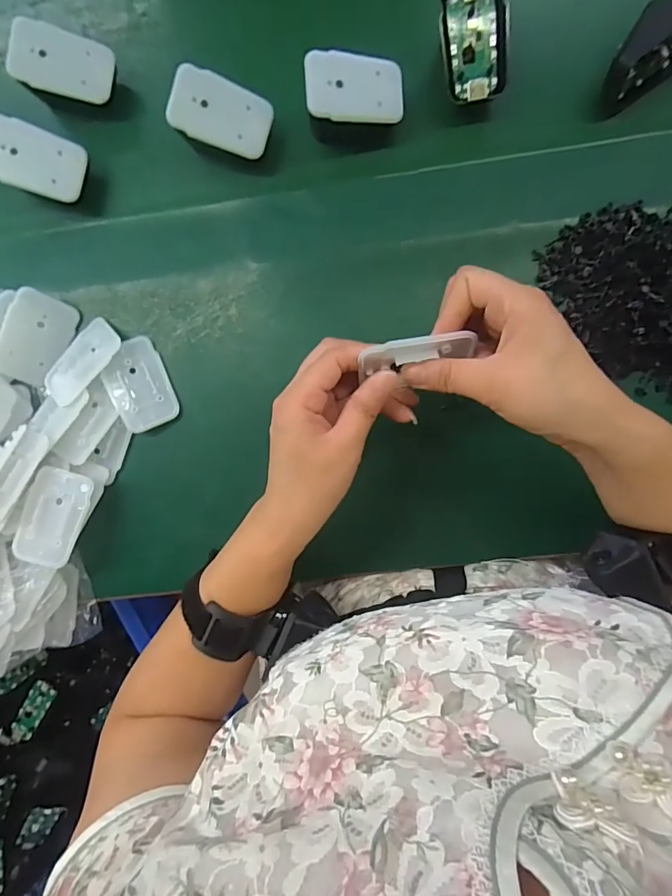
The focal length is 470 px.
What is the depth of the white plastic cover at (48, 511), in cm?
34.3
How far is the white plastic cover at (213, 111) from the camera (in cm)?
33.6
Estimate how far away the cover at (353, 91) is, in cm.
32.8
